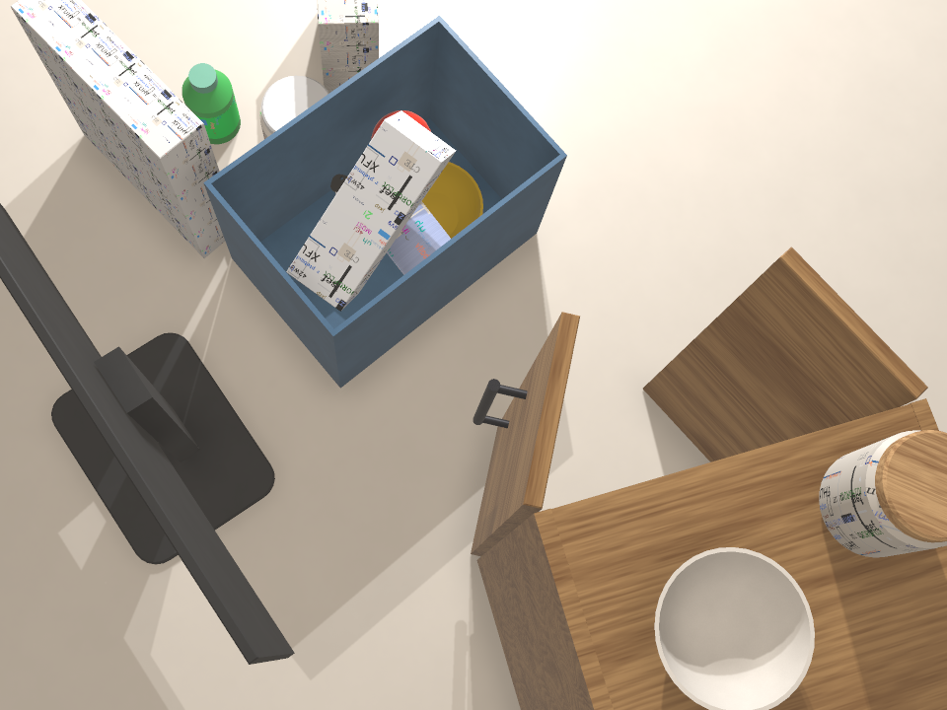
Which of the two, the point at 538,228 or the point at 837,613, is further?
the point at 538,228

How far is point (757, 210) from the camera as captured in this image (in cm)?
135.9

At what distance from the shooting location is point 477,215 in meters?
1.29

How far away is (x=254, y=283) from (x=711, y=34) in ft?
2.17

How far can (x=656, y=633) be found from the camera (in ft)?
2.42

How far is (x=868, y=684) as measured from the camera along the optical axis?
0.77 m

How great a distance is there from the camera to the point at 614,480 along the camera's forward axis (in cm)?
125.8

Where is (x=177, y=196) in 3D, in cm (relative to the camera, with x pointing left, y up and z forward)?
(29.6, 15.8, 110.5)

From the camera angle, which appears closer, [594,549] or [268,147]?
[594,549]

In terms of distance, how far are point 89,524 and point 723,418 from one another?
2.257ft

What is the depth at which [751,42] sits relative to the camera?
141.7cm

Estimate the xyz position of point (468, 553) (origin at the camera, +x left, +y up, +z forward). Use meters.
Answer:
(0.006, -0.220, 1.224)

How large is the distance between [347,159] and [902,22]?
2.476 feet

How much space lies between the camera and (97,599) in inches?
46.40

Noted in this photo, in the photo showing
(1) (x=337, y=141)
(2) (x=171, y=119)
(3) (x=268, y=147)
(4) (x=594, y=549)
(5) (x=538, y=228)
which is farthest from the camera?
(5) (x=538, y=228)

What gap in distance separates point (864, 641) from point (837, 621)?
0.074 feet

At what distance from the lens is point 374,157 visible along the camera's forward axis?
1.09 m
